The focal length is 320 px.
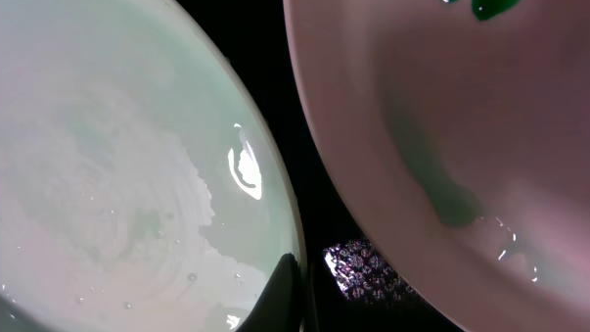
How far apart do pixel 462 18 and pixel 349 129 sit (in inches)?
1.36

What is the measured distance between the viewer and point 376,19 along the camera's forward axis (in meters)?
0.071

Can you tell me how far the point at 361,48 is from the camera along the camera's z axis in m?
0.074

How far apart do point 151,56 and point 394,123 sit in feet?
0.252

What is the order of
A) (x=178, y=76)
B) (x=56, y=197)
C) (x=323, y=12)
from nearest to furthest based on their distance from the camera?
(x=323, y=12), (x=178, y=76), (x=56, y=197)

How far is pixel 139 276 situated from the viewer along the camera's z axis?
0.136 m

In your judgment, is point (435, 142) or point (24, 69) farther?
point (24, 69)

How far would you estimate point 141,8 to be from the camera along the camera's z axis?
9.2 centimetres

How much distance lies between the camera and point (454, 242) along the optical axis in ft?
0.279

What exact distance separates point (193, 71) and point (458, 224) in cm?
8.8

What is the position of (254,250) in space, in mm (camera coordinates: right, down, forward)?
(-14, 30, 113)

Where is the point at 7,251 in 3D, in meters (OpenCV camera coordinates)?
(-0.139, 0.041, 0.153)

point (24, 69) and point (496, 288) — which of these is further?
point (24, 69)

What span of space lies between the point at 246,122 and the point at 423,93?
51mm

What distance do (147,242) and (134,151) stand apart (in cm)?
3.9

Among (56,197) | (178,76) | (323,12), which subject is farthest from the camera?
(56,197)

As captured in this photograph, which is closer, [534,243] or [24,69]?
[534,243]

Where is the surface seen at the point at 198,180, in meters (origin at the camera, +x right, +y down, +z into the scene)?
(-0.034, 0.005, 0.111)

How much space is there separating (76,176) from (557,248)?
0.161 meters

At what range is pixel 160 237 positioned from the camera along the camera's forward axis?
0.410ft

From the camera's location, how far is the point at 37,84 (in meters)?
0.114

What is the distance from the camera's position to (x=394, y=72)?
77mm

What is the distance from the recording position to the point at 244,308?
12.4 centimetres
